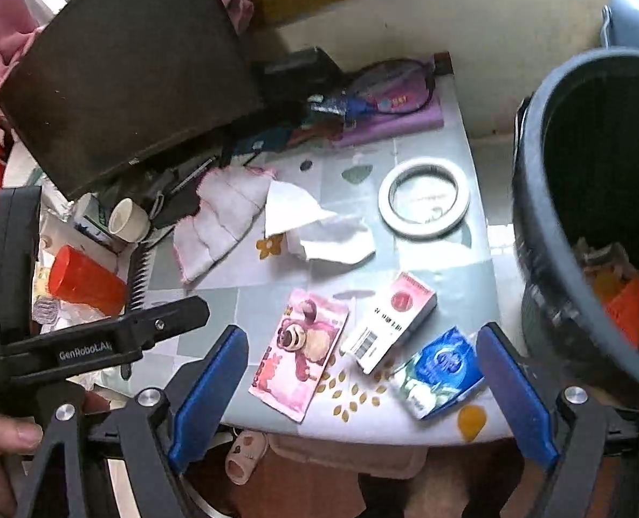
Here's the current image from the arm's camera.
can see the desk: True
depth of pixel (287, 431) (cm): 31.2
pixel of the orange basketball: No orange basketball in view
pixel (335, 162) depth estimate (cm): 43.6
crumpled white tissue in view: True
